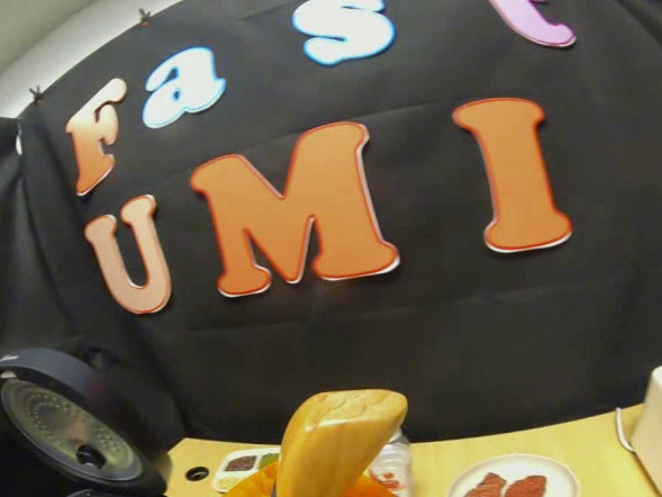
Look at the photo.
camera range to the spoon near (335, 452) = 79 millimeters
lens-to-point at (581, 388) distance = 516 millimeters
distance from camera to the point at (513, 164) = 546 millimeters
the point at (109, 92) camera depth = 780 millimeters
